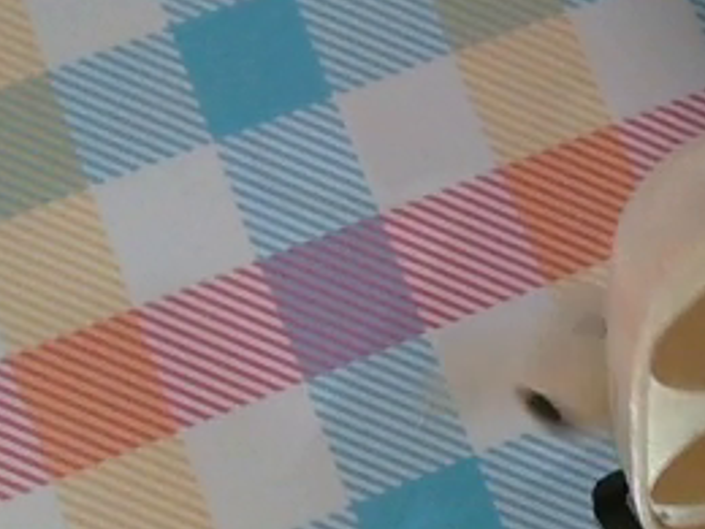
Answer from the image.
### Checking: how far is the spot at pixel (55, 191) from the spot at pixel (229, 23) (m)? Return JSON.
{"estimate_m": 0.163}

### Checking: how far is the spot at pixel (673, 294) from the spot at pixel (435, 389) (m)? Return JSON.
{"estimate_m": 0.653}

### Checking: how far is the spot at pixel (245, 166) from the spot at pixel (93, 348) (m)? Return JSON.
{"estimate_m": 0.156}

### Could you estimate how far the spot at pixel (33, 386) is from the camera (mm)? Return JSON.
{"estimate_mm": 738}

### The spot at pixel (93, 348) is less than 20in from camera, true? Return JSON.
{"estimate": false}

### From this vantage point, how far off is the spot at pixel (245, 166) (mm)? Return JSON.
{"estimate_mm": 744}

